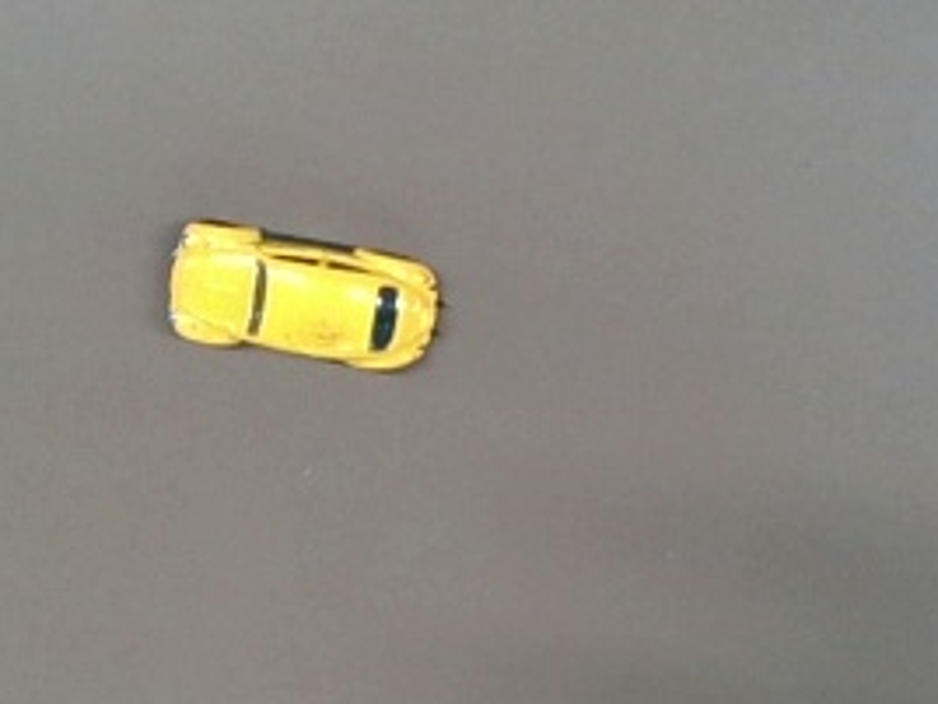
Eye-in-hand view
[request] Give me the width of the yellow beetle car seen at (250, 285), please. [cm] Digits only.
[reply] 4.5
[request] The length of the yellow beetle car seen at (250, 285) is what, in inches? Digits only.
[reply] 4.1
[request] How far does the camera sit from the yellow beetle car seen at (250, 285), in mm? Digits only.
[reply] 529
